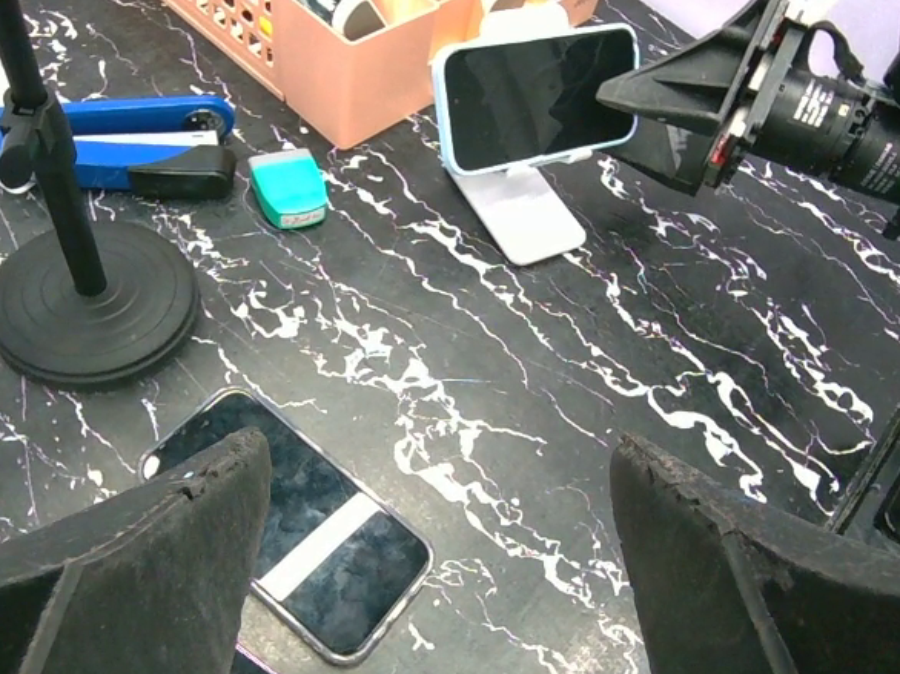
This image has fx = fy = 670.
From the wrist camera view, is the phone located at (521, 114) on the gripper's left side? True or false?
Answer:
False.
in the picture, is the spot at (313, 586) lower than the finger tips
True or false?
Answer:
True.
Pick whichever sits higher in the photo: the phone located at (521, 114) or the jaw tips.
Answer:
The phone located at (521, 114).
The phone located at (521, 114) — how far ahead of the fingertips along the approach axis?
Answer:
11.9 in.
